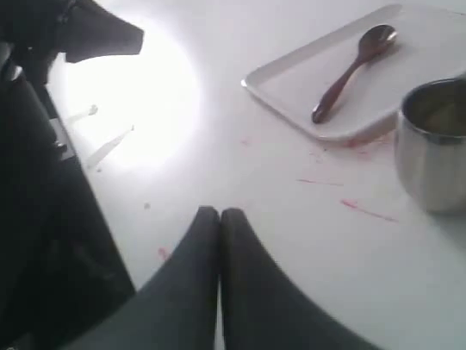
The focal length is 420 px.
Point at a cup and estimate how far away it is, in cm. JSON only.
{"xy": [446, 119], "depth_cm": 30.0}
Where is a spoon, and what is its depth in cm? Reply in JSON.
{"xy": [379, 39], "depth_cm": 51.3}
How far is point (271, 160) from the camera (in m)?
0.404
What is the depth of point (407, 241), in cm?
29.2
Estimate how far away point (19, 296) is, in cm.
42.1
